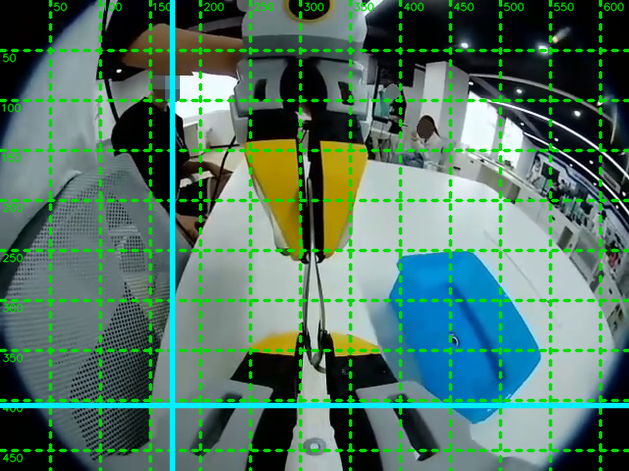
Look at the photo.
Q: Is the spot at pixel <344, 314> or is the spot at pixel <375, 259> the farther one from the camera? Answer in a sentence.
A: Of the two, the spot at pixel <344, 314> and the spot at pixel <375, 259>, the farther is the spot at pixel <375, 259>.
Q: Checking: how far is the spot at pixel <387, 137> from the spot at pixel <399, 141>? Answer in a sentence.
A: The segment joining the spot at pixel <387, 137> and the spot at pixel <399, 141> has a length of 191 millimetres.
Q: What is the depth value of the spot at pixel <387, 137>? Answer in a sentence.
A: The spot at pixel <387, 137> lies at roughly 2013 millimetres from the camera.
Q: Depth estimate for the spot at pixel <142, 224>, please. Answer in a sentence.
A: The range from the camera to the spot at pixel <142, 224> is 181 millimetres.
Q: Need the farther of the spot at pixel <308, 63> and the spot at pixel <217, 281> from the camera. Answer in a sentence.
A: In terms of distance to the camera, between the spot at pixel <308, 63> and the spot at pixel <217, 281> the larger belongs to the spot at pixel <217, 281>.
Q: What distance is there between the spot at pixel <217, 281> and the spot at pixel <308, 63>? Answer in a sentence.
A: The real-world distance between the spot at pixel <217, 281> and the spot at pixel <308, 63> is approximately 220 millimetres.
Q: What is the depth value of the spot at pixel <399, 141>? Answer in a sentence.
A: Along the camera's viewing axis, the spot at pixel <399, 141> is 2089 millimetres out.
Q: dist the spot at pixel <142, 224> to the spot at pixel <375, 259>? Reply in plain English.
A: Straight-line distance, the spot at pixel <142, 224> to the spot at pixel <375, 259>: 297 millimetres.
